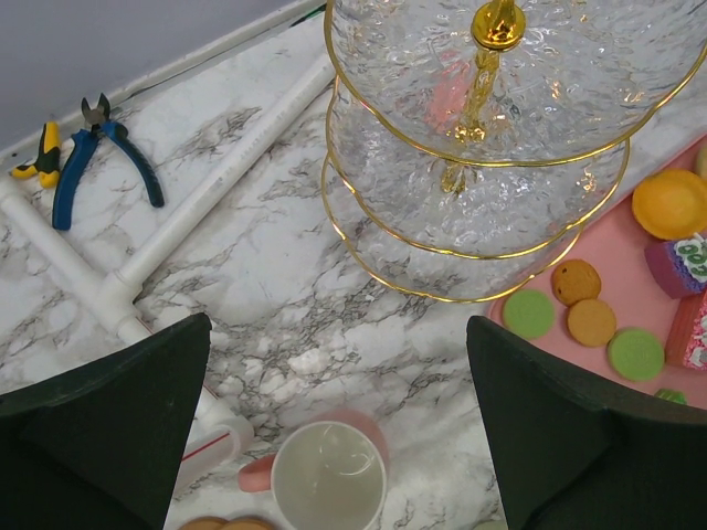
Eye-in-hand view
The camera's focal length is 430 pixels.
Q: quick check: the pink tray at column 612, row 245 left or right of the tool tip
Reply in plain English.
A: To bring the tool in line with the pink tray at column 612, row 245, nudge it right.
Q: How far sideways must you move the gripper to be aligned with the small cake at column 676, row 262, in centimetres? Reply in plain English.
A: I need to move sideways to line up with the small cake at column 676, row 262, and the move is 27.1 centimetres right.
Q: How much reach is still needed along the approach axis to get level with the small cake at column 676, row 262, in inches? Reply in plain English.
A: Along the gripper's pointing direction, the small cake at column 676, row 262 lies ahead of the fingertips by 5.9 inches.
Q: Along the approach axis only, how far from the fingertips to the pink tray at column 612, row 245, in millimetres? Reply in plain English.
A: Projected onto the approach axis, the distance from the fingertips to the pink tray at column 612, row 245 comes to 187 millimetres.
